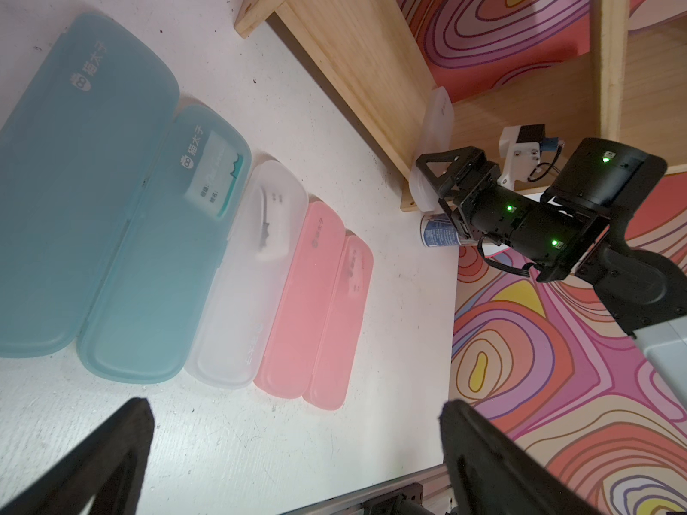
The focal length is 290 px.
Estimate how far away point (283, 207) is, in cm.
31.6
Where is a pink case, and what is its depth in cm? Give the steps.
Position in the image: (286, 369)
Edge pixels: (277, 396), (334, 212)
Apparent span = sqrt((334 - 277)**2 + (396 - 212)**2) = 193 px
Physical span ~ 21.6 cm
Depth = focal length * physical span / apparent span = 290 * 21.6 / 193 = 32.5 cm
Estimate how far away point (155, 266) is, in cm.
21.8
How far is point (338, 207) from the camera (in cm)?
41.2
